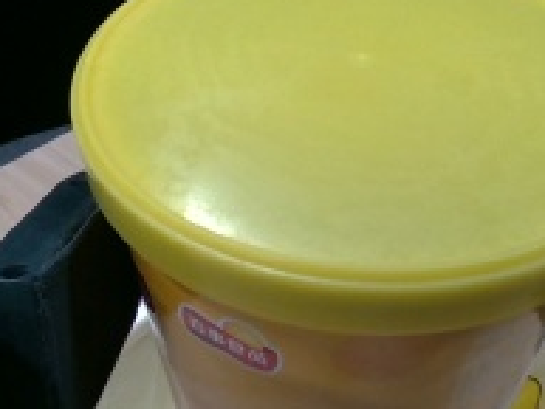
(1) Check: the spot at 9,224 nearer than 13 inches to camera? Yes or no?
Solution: no
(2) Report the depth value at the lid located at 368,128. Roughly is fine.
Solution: about 3 inches
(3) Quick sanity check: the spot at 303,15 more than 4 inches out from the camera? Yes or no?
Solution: no
